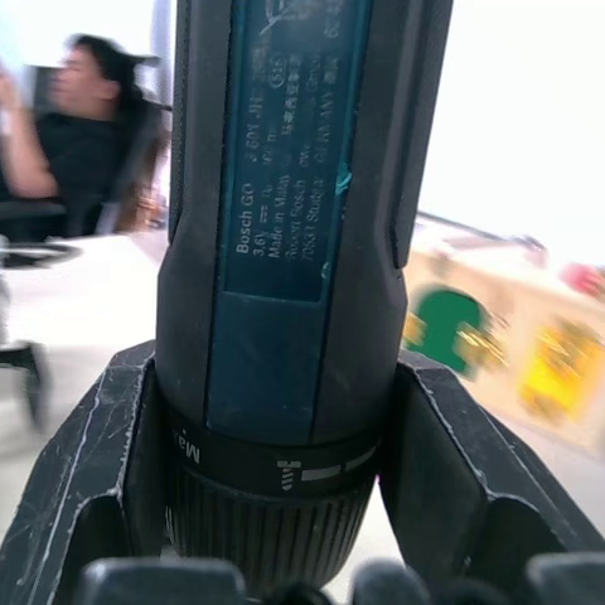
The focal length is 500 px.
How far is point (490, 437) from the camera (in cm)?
6.3
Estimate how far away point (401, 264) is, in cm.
6.7
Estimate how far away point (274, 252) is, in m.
0.06
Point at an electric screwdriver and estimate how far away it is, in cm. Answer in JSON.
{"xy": [300, 141], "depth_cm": 6.0}
